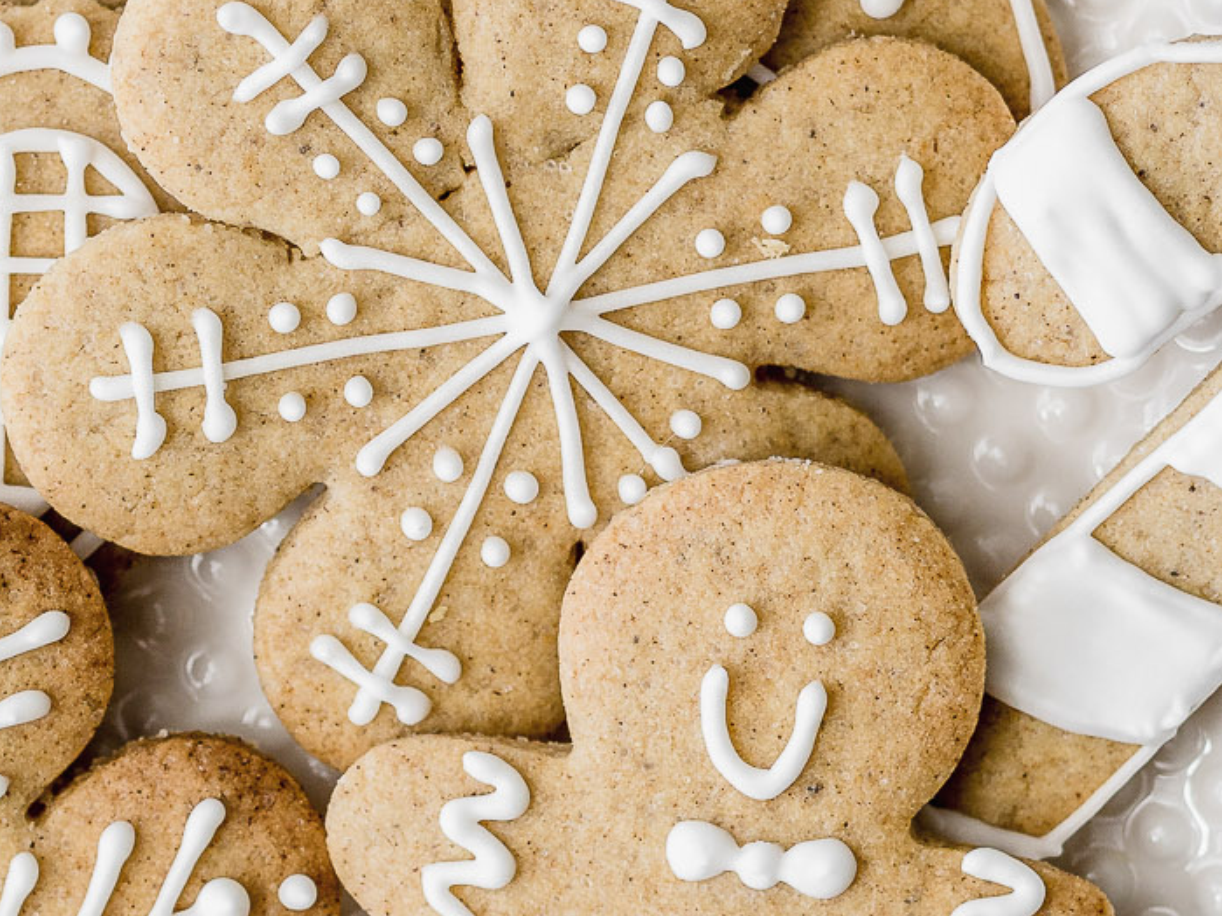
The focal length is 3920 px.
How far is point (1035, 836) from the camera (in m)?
0.386
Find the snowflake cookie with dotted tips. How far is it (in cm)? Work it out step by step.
Location: (483, 257)
Opposite edges: (98, 527), (887, 39)
Apparent size = sqrt((887 - 98)^2 + (527 - 39)^2) = 928 px
True size: about 9.1 cm
Depth = focal length * true size / apparent size = 3920 * 9.1 / 928 = 38.4 cm
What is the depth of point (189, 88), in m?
0.381
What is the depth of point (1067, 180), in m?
0.373
